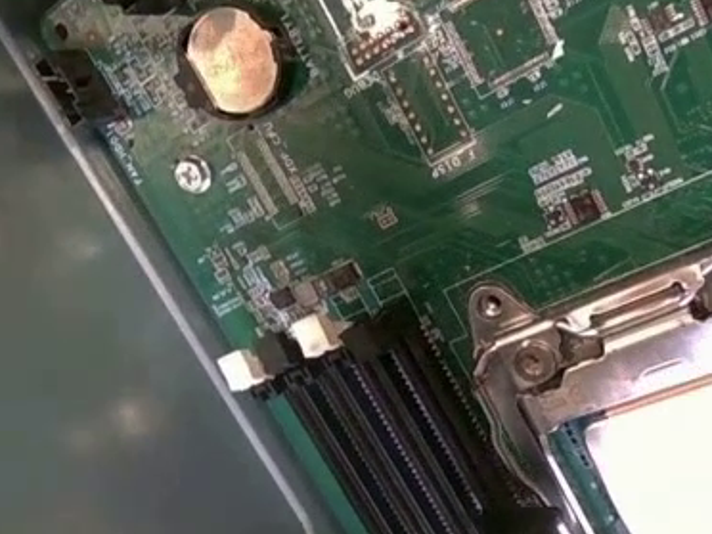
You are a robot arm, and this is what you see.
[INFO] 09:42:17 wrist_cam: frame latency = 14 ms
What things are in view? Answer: A green circuit board with a coin battery, a screw, black memory slots with black and white clips, and a metal processor socket frame, beside a grey surface.
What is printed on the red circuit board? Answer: The board is green, with white printing.
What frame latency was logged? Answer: The logged frame latency was 14 ms.
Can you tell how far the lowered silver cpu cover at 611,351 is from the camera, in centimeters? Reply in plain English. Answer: It's about 13.7cm away.
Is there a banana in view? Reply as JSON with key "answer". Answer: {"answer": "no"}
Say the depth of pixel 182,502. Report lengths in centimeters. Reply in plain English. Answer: Somewhere near 15.4cm.
